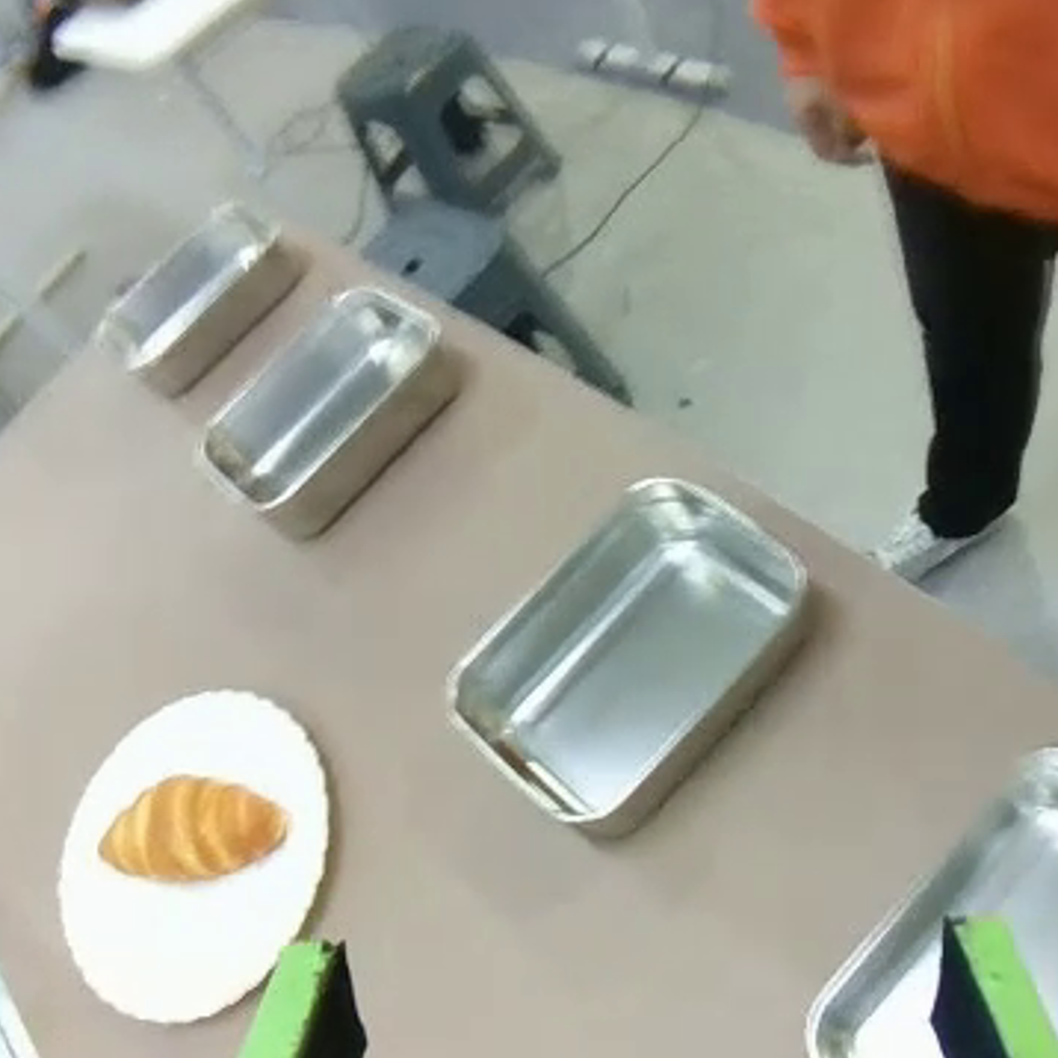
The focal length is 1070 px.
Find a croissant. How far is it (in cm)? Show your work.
Pixel: (193, 826)
Edges: (193, 775), (193, 882)
Size in pixels = 882 - 775 = 107 px
Real size ≈ 6.5 cm
Depth = focal length * real size / size in pixels = 1070 * 6.5 / 107 = 65.0 cm
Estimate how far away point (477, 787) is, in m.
0.602
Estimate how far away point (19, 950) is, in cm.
67.4
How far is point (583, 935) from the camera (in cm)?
54.2
